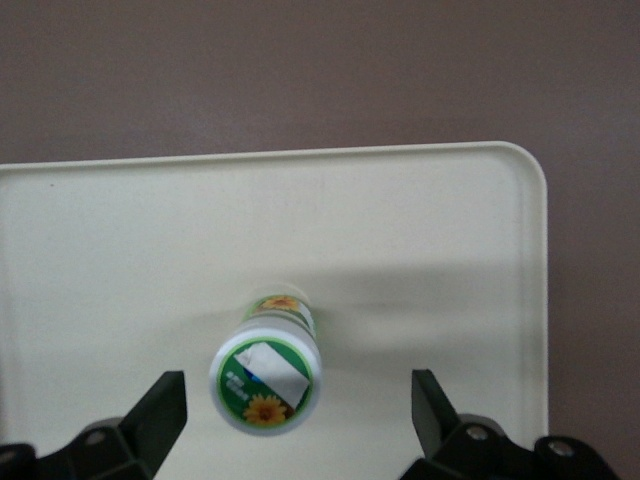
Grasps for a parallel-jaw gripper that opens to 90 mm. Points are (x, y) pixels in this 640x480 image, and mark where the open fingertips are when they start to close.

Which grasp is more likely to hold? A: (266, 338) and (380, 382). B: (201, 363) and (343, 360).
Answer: B

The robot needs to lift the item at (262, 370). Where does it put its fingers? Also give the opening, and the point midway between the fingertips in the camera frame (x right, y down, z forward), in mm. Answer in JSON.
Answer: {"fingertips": [[204, 342], [339, 377]], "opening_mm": 76, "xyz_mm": [-28, 65, 208]}

